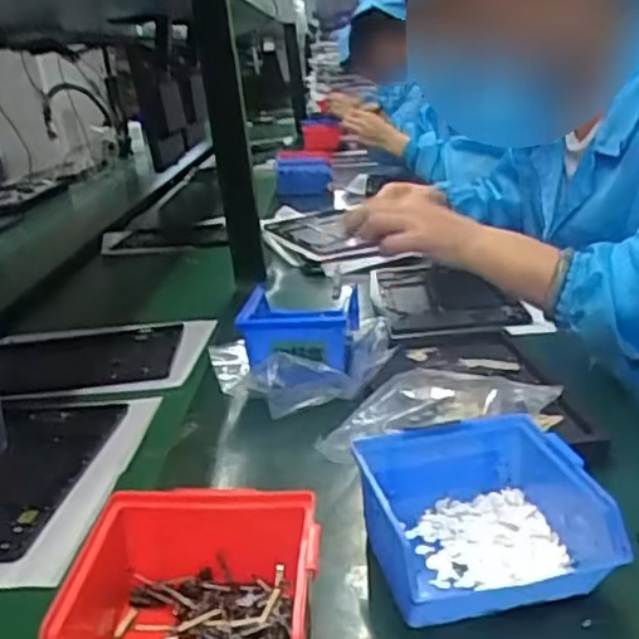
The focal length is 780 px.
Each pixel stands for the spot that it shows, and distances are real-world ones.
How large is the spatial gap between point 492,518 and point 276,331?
0.935 feet

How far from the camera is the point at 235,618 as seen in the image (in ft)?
1.38

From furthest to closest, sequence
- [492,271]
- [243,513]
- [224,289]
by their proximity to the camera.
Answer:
[224,289], [492,271], [243,513]

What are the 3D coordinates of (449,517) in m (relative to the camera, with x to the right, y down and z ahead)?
(0.086, 0.130, 0.512)

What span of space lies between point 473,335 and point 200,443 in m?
0.32

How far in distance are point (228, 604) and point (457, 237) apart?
1.333ft

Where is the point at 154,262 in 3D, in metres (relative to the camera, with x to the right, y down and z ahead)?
(-0.291, -0.100, 1.362)

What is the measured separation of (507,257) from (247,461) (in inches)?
11.90

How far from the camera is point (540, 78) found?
1093 millimetres

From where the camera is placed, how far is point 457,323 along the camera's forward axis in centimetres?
84.1

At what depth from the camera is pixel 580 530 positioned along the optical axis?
45.8 cm

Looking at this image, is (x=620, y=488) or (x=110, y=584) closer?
(x=110, y=584)

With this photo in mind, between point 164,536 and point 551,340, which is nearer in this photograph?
point 164,536

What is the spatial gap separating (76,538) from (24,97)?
2062 millimetres

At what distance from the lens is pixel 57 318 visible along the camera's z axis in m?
1.43

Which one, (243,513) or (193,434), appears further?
(193,434)

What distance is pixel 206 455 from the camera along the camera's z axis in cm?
61.3

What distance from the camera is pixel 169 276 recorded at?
1.37 meters

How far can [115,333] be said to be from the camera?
0.93m

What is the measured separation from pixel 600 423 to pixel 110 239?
1.07 meters

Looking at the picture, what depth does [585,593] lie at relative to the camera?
1.420 ft

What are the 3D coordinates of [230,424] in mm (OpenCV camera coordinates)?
(-78, 93, 684)

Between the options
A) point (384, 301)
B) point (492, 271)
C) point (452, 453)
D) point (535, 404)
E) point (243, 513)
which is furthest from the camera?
point (384, 301)
